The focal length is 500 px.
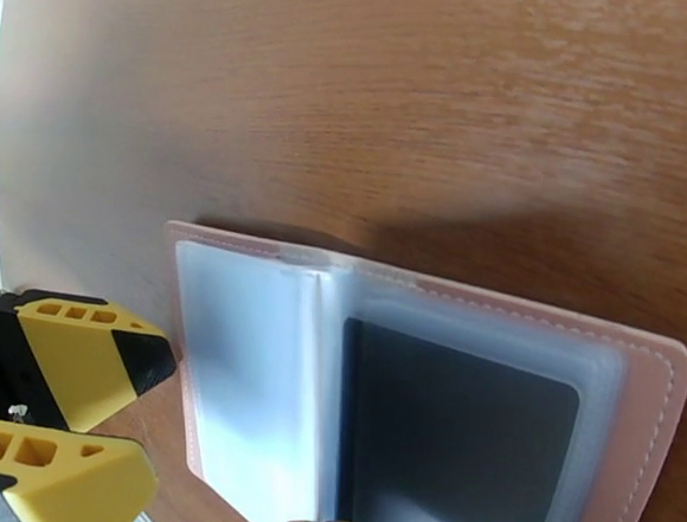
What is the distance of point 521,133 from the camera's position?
0.278 ft

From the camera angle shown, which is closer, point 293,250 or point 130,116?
point 293,250

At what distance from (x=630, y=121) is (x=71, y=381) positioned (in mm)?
185

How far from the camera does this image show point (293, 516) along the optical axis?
0.135 m

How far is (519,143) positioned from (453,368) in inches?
1.73

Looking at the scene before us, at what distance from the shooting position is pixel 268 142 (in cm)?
13.1

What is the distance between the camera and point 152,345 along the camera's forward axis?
0.161m

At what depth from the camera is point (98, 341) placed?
157 mm

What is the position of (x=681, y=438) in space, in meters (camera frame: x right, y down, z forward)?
(0.062, 0.031, 0.070)

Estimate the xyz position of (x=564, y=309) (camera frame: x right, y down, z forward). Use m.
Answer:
(0.040, 0.009, 0.084)

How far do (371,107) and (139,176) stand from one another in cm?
11.7

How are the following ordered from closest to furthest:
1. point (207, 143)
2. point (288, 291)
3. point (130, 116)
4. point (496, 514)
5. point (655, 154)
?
1. point (655, 154)
2. point (496, 514)
3. point (288, 291)
4. point (207, 143)
5. point (130, 116)

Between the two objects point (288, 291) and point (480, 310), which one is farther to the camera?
point (288, 291)

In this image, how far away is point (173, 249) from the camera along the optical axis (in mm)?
167

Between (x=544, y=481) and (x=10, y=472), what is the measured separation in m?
0.109

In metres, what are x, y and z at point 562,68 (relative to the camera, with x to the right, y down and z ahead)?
(0.039, -0.034, 0.077)

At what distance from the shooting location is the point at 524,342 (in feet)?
0.271

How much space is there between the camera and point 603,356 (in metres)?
0.073

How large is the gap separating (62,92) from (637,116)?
0.942 ft

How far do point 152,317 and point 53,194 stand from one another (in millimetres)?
143

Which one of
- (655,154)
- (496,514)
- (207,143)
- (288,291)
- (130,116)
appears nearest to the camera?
(655,154)

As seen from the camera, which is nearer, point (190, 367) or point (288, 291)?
point (288, 291)

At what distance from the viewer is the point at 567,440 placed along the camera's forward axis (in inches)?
3.06
